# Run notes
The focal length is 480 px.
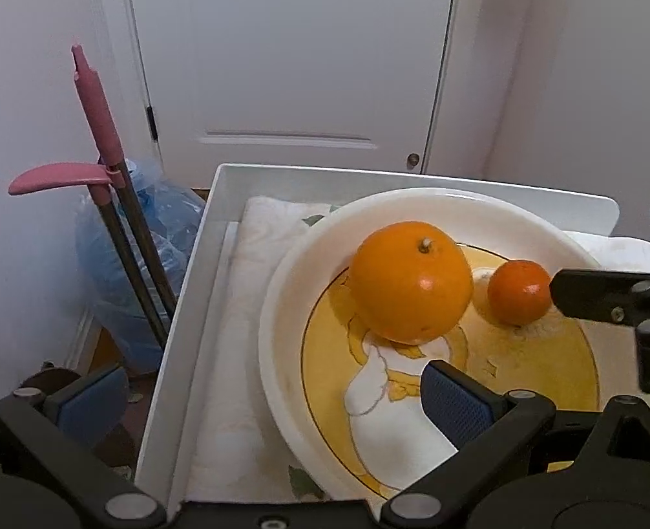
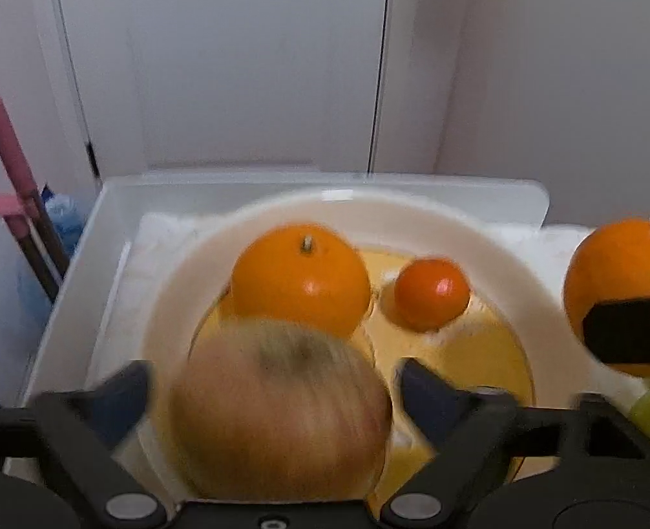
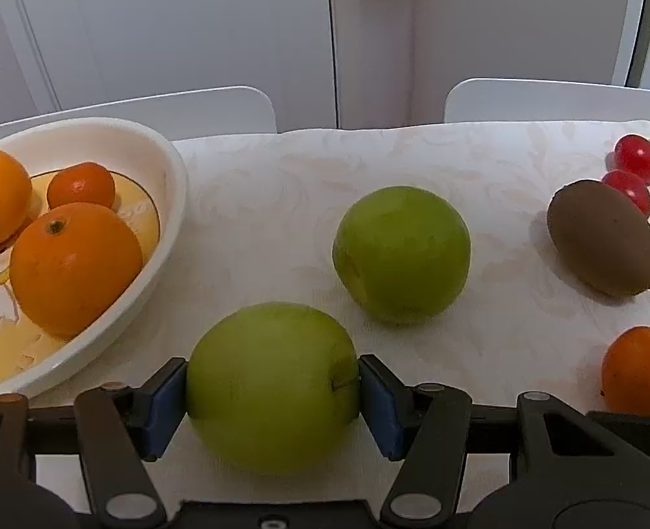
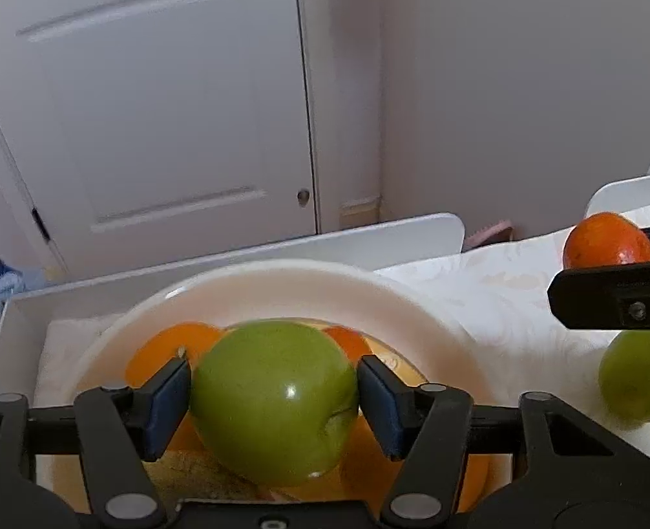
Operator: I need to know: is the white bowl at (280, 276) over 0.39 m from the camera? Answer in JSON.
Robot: {"estimate": false}
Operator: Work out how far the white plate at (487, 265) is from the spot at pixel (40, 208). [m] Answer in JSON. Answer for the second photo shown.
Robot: {"estimate_m": 0.369}
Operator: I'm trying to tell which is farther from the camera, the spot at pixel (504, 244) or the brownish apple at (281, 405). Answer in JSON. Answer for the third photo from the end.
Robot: {"estimate": "spot at pixel (504, 244)"}
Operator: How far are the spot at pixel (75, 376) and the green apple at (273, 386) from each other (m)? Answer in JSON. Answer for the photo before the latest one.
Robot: {"estimate_m": 0.106}
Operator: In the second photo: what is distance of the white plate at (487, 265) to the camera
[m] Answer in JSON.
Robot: {"estimate_m": 0.249}
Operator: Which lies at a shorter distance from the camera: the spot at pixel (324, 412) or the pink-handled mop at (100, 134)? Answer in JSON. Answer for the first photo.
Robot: {"estimate": "spot at pixel (324, 412)"}
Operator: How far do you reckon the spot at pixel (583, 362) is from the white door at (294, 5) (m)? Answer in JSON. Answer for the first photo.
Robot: {"estimate_m": 1.025}
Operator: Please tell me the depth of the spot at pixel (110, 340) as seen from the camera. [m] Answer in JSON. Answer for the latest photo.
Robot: {"estimate_m": 0.215}
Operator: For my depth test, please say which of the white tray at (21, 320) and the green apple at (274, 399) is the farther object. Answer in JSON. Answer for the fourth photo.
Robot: {"estimate": "white tray"}
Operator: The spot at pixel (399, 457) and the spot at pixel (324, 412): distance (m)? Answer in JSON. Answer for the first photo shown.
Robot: {"estimate_m": 0.041}
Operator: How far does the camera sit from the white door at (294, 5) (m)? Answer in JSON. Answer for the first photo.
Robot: {"estimate_m": 0.999}
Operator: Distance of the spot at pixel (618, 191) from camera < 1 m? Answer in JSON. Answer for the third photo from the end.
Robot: {"estimate": true}
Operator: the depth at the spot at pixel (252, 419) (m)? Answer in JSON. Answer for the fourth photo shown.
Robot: {"estimate_m": 0.120}
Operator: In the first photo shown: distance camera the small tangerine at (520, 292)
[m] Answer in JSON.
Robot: {"estimate_m": 0.236}
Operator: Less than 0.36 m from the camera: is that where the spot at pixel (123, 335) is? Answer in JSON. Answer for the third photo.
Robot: {"estimate": true}
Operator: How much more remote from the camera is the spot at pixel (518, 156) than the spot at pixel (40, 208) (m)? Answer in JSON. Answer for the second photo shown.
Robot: {"estimate_m": 0.485}
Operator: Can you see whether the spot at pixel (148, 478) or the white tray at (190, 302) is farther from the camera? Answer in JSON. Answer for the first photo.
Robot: {"estimate": "white tray at (190, 302)"}
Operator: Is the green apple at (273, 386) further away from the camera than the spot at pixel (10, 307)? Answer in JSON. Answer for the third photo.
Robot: {"estimate": false}
